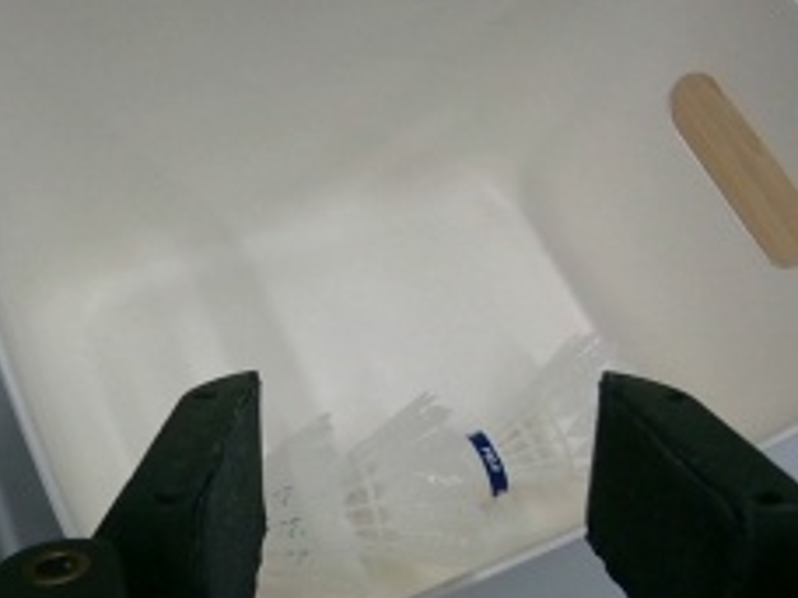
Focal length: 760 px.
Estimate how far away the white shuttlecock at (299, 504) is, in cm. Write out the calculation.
True span ≈ 5.0 cm
Edges: (285, 443), (319, 590)
Apparent span = √((319 − 285)² + (590 − 443)²) = 151 px
Distance from the camera = focal length × true span ÷ apparent span = 760 × 5.0 ÷ 151 = 25.2 cm
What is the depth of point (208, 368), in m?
0.297
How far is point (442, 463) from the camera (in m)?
0.265
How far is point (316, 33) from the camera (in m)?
0.253
